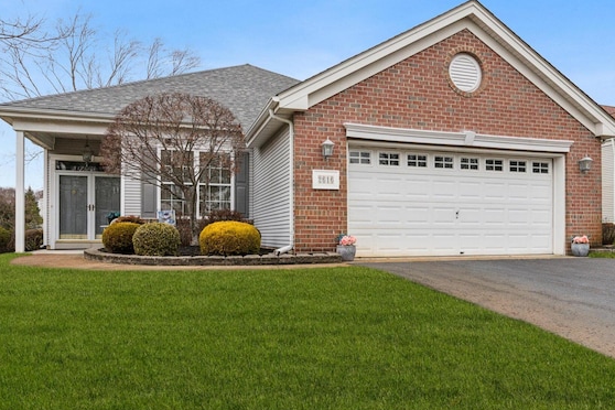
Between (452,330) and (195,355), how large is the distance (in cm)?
229

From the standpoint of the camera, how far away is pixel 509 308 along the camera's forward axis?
20.4 feet

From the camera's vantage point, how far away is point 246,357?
455 cm

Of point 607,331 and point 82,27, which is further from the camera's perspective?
point 82,27

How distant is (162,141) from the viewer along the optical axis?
42.3ft

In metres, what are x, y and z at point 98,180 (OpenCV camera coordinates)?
(-5.88, -0.71, 17.13)

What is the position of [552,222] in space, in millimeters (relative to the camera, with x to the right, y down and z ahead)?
(5626, 390, 12866)

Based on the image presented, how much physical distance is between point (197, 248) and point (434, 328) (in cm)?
822

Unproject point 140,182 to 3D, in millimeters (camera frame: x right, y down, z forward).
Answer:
(-4331, -599, 15704)

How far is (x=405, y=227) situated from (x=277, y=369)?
26.5ft

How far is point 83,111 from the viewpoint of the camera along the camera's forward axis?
15.3m

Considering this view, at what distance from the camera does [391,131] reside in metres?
11.6

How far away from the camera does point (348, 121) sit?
37.3 feet

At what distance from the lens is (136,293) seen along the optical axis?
7362mm

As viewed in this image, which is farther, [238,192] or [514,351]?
[238,192]

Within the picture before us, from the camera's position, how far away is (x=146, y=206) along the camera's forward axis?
15.8 m

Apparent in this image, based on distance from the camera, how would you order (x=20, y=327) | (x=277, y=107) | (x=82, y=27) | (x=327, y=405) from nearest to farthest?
(x=327, y=405), (x=20, y=327), (x=277, y=107), (x=82, y=27)

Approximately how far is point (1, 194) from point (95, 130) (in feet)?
111

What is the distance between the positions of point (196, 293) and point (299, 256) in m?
3.80

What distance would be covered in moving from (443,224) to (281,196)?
348 centimetres

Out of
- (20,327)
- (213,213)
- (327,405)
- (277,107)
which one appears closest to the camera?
(327,405)

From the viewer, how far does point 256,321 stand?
18.9 feet

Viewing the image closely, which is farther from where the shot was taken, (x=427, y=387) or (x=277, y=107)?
(x=277, y=107)
